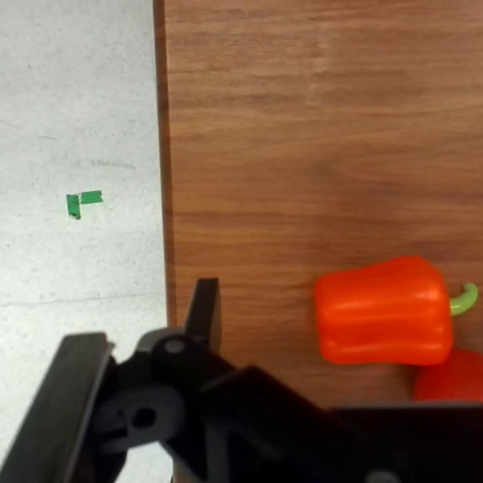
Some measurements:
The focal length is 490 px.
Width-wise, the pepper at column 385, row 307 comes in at 0.045 m.
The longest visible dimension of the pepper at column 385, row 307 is 0.067 m.
